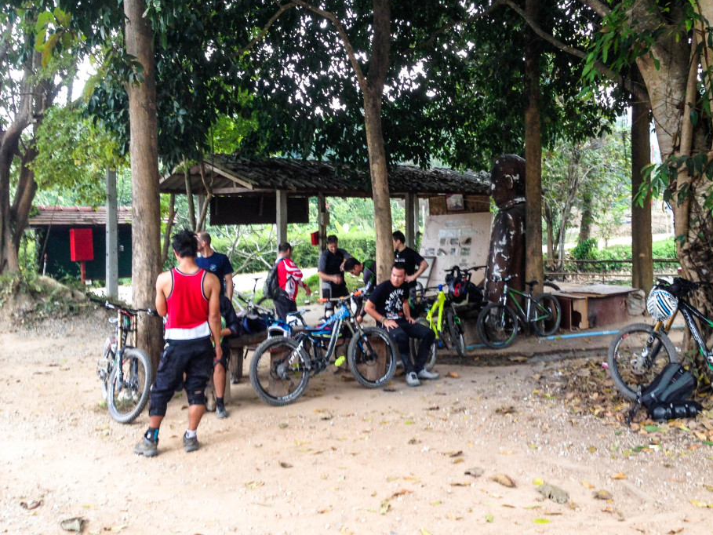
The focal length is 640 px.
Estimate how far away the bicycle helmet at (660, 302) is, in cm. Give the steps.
Endpoints: (661, 288), (661, 321)
Real size: about 29.8 cm
Size in the image = 321 - 288 = 33 px
Depth = focal length * real size / size in the image = 640 * 29.8 / 33 = 577.9 cm
